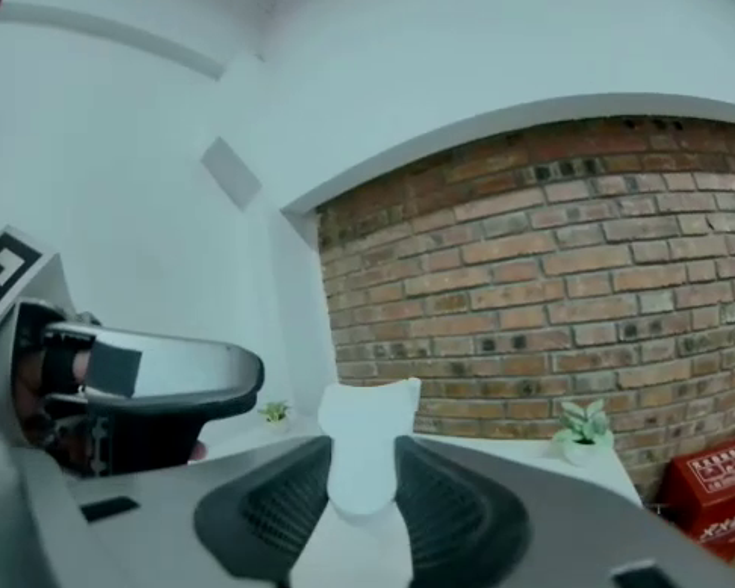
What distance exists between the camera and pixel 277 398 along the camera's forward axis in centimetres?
64.4

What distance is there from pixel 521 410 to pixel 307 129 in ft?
3.355

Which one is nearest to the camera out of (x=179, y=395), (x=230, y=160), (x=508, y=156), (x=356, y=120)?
(x=179, y=395)

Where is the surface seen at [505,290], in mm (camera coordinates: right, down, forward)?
(344, -14, 522)

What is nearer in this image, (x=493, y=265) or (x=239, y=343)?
(x=493, y=265)

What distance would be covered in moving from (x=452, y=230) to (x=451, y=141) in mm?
231

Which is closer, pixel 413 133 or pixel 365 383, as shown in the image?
pixel 413 133

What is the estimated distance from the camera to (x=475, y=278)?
0.561 metres

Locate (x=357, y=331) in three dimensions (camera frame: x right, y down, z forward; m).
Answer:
(-0.032, 0.124, 0.739)

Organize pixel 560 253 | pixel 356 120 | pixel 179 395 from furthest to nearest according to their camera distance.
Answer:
pixel 356 120 → pixel 560 253 → pixel 179 395

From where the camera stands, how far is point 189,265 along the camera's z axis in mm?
577

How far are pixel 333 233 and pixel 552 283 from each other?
676mm

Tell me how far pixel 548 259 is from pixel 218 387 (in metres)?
0.647

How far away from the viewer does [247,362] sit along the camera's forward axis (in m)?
0.104

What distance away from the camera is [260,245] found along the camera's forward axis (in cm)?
69.1

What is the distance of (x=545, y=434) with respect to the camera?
437 mm

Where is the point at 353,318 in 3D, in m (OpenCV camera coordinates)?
(-0.047, 0.080, 0.750)

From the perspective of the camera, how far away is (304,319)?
724 mm

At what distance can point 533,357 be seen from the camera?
0.478 meters

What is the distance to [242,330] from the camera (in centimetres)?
67.8

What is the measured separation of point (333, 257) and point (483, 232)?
1.581 feet

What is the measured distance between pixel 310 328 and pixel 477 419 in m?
0.579

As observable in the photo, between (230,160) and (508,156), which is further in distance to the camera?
(230,160)
